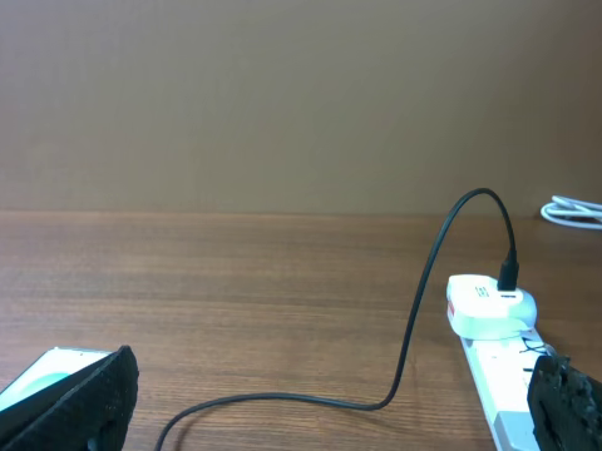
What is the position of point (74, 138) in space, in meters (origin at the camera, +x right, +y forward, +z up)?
(-0.340, 0.640, 0.132)

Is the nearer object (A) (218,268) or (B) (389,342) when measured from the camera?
(B) (389,342)

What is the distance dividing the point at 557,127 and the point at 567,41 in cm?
11.5

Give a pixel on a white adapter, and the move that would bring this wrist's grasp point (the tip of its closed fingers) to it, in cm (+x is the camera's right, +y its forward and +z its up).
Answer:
(488,305), offset (15.0, 23.4, -3.2)

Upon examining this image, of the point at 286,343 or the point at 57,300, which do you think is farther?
the point at 57,300

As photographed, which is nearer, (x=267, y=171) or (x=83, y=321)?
(x=83, y=321)

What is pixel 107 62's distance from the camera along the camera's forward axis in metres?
0.586

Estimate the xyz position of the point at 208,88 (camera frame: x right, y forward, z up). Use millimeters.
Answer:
(-129, 587, 194)

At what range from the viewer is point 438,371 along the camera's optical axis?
1.110 feet

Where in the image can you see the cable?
[411, 318]

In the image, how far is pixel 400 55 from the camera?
54.3cm

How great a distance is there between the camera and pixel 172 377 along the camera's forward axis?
1.149 feet

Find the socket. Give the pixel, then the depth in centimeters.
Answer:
(504, 377), 29.8 centimeters

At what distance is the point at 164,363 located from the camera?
0.365 m

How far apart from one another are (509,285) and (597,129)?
15.23 inches

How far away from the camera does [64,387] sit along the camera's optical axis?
0.248ft

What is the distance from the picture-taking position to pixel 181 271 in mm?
505

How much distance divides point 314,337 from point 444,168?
357 millimetres

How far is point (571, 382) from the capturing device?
0.247 ft

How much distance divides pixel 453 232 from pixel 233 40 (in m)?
0.406
